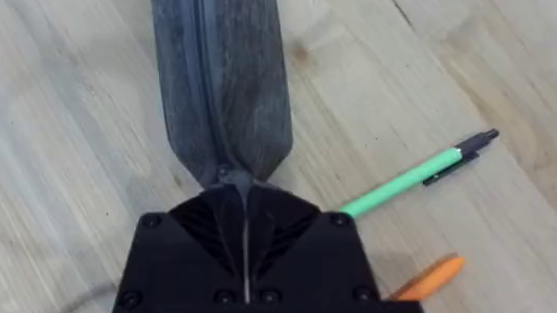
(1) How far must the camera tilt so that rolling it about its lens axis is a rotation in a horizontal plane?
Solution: 13°
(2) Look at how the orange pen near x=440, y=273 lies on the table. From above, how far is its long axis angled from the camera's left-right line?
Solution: 34°
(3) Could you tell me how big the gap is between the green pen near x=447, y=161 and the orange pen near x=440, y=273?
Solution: 4.8 centimetres
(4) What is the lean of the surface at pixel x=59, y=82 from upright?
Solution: 90°
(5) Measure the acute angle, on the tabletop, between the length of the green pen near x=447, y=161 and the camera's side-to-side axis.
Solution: 29°
